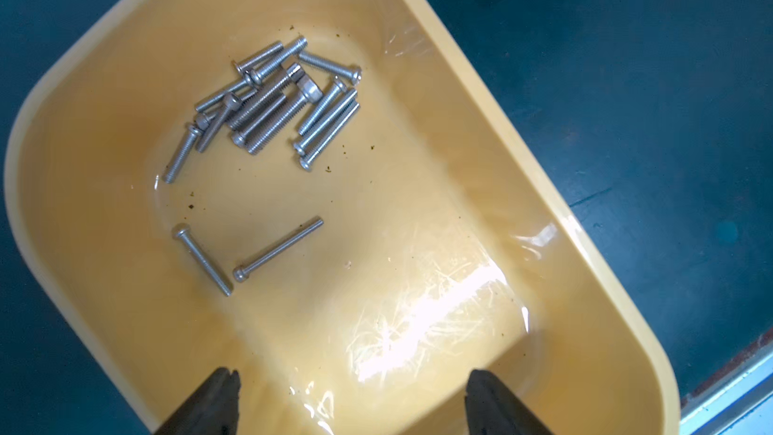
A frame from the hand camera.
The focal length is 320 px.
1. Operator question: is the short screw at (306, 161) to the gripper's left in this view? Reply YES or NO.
YES
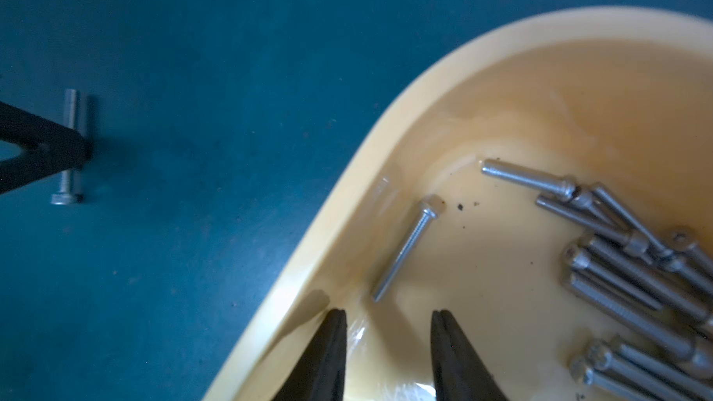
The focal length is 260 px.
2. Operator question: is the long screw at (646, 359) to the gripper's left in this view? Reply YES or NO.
NO
